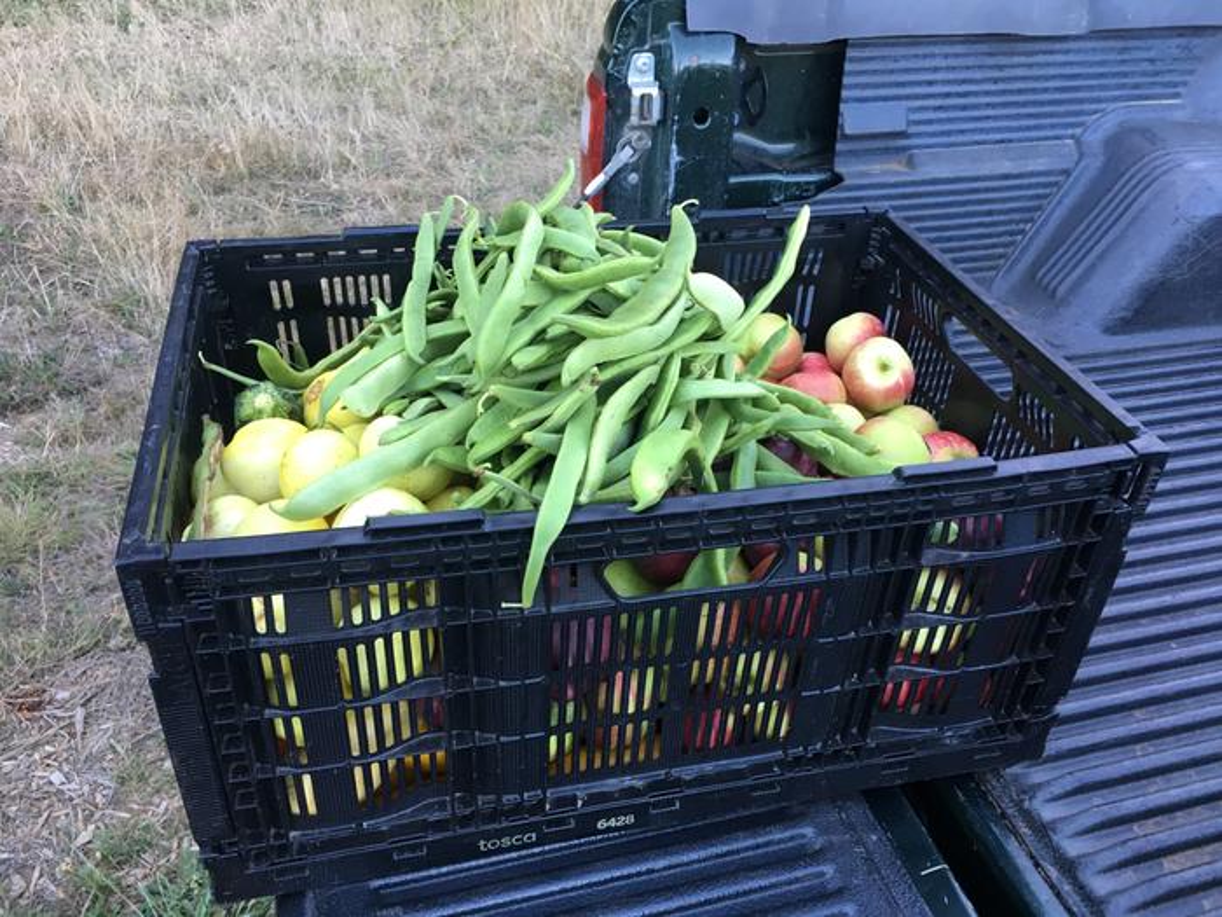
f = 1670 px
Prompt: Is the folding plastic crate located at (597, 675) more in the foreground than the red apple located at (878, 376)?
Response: Yes

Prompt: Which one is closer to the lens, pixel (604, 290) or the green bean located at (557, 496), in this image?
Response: The green bean located at (557, 496)

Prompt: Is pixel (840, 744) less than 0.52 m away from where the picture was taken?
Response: No

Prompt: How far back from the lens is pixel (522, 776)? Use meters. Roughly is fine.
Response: 0.99 m

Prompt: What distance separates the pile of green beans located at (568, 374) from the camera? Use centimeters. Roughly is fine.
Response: 96 cm

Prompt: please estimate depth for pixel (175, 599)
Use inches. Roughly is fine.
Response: 34 in

